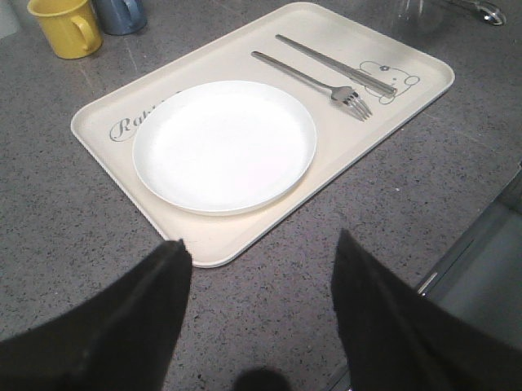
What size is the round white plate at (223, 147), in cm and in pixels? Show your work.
Actual size: about 18.0 cm
Opposite edges: (134, 147), (315, 147)
Apparent size = 315 - 134 = 181 px
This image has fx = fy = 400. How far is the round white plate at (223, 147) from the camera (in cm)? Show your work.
Depth = focal length * actual size / apparent size = 400 * 18.0 / 181 = 39.8 cm
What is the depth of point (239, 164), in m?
0.397
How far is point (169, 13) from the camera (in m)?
0.614
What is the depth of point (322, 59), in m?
0.507
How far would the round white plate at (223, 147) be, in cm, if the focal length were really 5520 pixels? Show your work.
Depth = focal length * actual size / apparent size = 5520 * 18.0 / 181 = 549.0 cm
